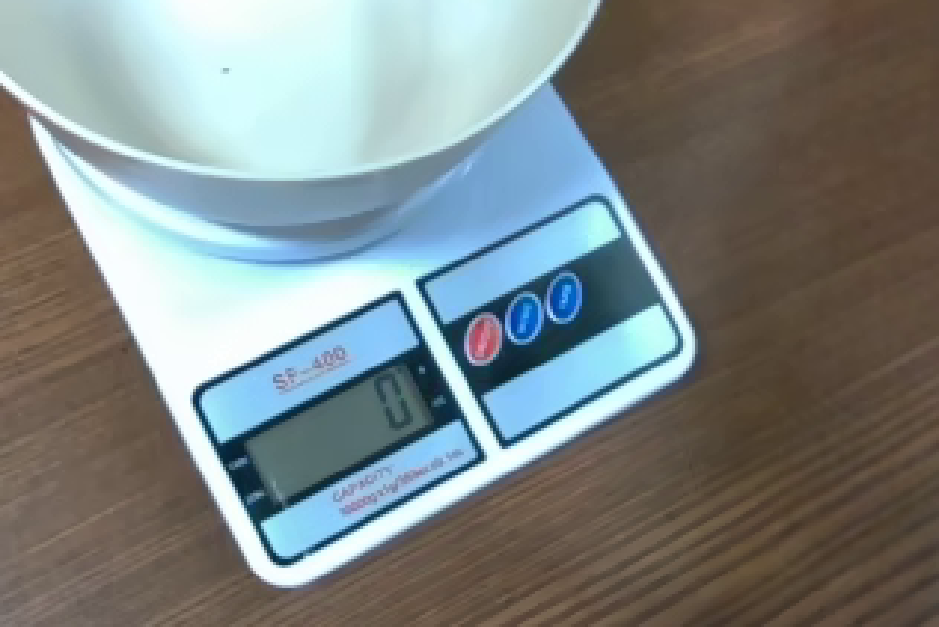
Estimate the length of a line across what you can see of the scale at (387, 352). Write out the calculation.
Physical size ≈ 14.9 cm
Opposite edges: (151, 366), (582, 140)
Size in pixels = √((582 − 151)² + (366 − 140)²) = 487 px
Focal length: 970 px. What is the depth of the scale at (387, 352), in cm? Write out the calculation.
Depth = focal length × physical size / size in pixels = 970 × 14.9 / 487 = 29.7 cm
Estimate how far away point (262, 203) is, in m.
0.217
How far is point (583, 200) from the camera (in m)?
0.298
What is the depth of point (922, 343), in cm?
32.5
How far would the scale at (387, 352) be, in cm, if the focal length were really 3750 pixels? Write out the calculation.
Depth = focal length × physical size / size in pixels = 3750 × 14.9 / 487 = 114.7 cm
